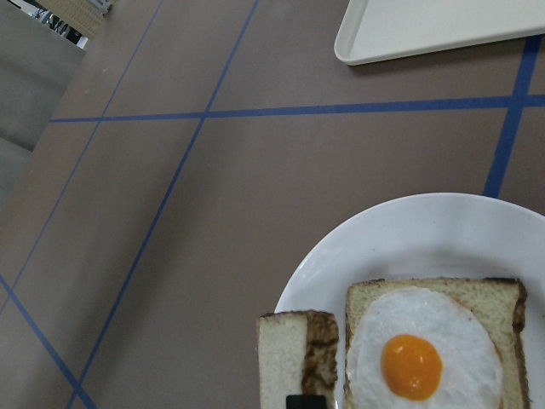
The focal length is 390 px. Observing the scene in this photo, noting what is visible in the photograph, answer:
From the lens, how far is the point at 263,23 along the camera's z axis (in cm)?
56.6

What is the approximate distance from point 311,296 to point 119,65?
84.5 cm

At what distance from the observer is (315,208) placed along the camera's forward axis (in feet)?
1.20

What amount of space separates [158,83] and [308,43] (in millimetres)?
360

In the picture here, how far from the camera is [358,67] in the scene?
1.319 ft

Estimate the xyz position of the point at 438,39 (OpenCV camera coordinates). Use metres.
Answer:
(0.146, -0.145, 0.348)

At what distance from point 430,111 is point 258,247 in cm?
20.0

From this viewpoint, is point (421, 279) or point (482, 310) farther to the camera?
point (421, 279)

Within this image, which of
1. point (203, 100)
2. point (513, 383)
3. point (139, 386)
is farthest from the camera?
point (203, 100)

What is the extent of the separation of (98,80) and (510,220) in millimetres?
1014

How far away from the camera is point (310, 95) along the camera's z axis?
43.5cm

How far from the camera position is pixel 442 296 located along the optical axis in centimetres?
22.9

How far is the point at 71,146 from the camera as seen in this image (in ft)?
3.00

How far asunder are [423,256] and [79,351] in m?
0.48

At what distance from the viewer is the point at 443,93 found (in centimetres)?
32.6

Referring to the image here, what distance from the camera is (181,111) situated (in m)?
0.62

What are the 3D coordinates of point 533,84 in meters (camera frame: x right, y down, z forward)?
(0.186, -0.085, 0.280)

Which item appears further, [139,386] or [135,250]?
[135,250]

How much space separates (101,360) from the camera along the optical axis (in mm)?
489

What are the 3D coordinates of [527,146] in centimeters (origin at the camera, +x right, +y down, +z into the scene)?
(17.2, -3.8, 26.6)

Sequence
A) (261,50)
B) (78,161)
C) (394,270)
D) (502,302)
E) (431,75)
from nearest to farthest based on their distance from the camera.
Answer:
1. (502,302)
2. (394,270)
3. (431,75)
4. (261,50)
5. (78,161)

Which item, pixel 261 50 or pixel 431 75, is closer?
pixel 431 75

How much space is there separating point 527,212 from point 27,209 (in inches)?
40.46
